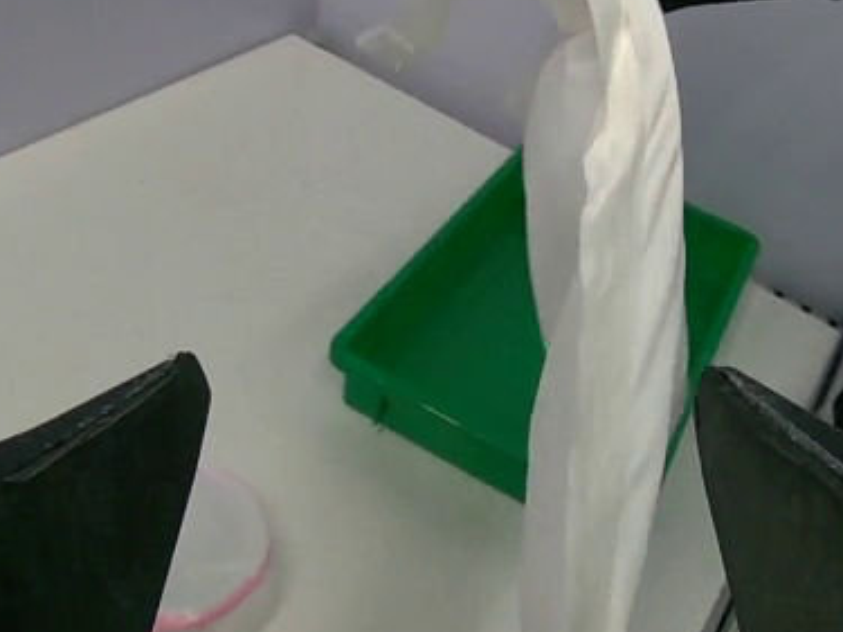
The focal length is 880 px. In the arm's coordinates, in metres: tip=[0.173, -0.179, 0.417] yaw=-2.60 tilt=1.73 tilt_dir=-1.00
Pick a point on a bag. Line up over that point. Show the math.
Bag: at (603, 122)
Where the gripper would land: below the image
Offset right in the image ≈ 0.042 m
Offset up in the image ≈ 0.116 m
Image right, in the arm's axes = (cos(yaw), sin(yaw)) = (cos(-2.60), sin(-2.60)) = (-0.857, -0.516)
Image up, in the arm's axes = (-sin(yaw), cos(yaw)) = (0.516, -0.857)
Move = offset right · image right + offset up · image up = 0.042 · (-0.857, -0.516) + 0.116 · (0.516, -0.857) = (0.024, -0.121) m
Target = tip + move = (0.173, -0.179) + (0.024, -0.121) = (0.197, -0.300) m
Distance to move = √(0.024² + (-0.121)²) = 0.123 m
Lined up already (within 0.02 m)? 0.123 ≥ 0.02, so no
